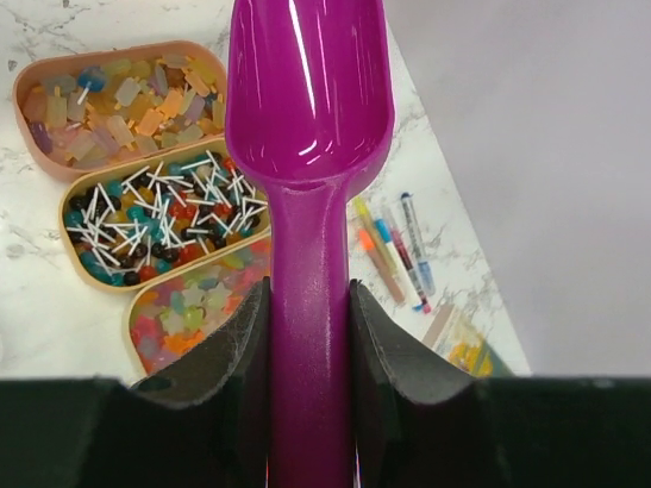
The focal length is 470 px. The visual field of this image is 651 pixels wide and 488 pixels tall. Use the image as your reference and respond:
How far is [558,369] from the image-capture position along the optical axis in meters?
0.65

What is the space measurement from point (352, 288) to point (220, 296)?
31.7 centimetres

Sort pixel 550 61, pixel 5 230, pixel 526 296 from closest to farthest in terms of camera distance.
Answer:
pixel 5 230 < pixel 550 61 < pixel 526 296

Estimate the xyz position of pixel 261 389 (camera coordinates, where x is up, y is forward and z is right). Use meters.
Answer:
(-0.030, 0.096, -0.013)

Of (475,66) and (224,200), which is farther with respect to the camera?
(475,66)

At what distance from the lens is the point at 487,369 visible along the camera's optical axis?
1.962ft

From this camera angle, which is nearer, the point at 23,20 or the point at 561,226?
the point at 23,20

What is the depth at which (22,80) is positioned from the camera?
14.49 inches

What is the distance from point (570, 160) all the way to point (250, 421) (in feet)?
1.83

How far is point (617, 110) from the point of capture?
19.05 inches

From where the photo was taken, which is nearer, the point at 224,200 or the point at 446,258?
the point at 224,200

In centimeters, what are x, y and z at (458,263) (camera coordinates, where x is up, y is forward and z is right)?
(-2.7, 64.2, 18.3)

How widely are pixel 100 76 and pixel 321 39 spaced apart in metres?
0.34

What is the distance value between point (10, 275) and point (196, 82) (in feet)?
0.80

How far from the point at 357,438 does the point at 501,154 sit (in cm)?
56.1

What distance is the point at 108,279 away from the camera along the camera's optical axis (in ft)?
1.28

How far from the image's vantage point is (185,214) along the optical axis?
1.417ft

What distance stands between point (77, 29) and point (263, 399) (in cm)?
46.6

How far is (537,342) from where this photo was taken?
0.66m

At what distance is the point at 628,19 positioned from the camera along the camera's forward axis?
449mm

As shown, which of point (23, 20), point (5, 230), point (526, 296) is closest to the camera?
point (5, 230)

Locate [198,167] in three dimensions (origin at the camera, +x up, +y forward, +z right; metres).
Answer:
(0.074, 0.446, -0.123)

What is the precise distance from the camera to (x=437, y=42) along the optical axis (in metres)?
0.62
